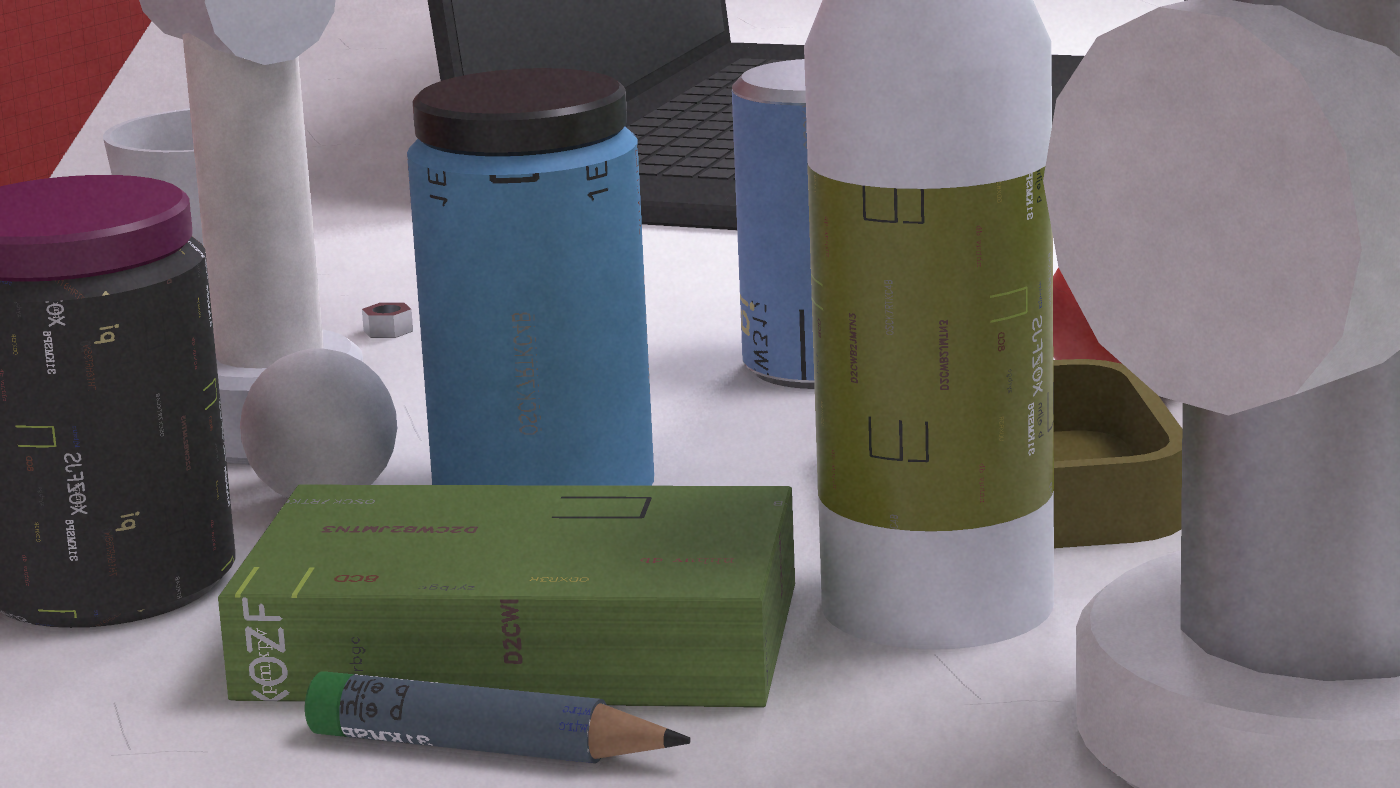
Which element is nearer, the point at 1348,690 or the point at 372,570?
the point at 1348,690

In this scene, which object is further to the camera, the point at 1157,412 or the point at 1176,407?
the point at 1176,407

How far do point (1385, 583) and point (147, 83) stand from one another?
113.7 centimetres

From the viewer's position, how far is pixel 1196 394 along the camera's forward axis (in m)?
0.79

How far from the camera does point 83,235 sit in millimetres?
934

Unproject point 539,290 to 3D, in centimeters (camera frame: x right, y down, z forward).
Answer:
(-5.5, -3.5, 100.7)

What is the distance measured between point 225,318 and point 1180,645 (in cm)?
43.6

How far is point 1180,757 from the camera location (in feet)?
2.65

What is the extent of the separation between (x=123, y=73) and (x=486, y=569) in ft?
3.21

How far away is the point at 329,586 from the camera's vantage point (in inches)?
35.63

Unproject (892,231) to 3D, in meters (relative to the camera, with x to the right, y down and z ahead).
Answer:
(0.058, -0.049, 0.888)

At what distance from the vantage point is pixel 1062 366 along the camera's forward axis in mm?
1101

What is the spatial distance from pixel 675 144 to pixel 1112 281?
741mm

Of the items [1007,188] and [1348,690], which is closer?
[1348,690]

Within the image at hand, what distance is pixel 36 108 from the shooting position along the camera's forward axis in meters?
4.29

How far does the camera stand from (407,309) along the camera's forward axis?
1272mm

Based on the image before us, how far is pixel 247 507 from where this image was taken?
1077 millimetres

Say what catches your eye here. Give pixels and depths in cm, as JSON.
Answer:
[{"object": "ball", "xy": [318, 422], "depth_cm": 104.4}, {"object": "marker", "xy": [478, 718], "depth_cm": 86.2}]
